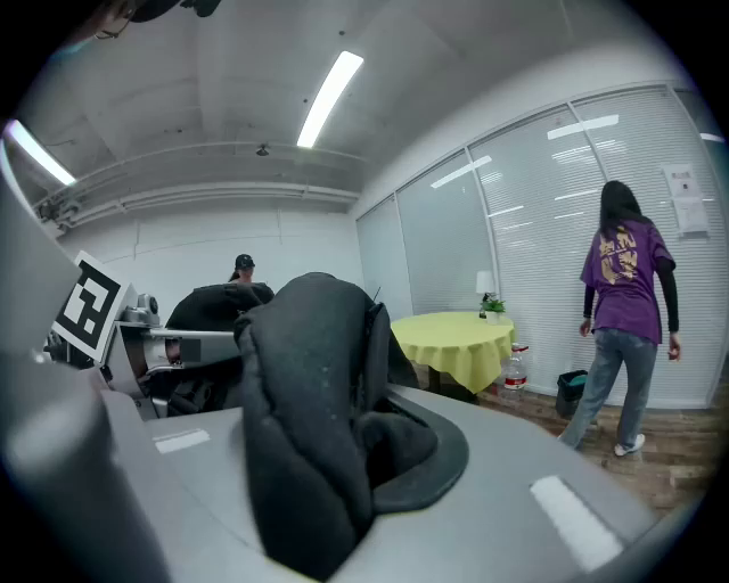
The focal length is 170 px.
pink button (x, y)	Pink button not visible
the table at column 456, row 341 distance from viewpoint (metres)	0.92
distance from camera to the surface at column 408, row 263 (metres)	2.30
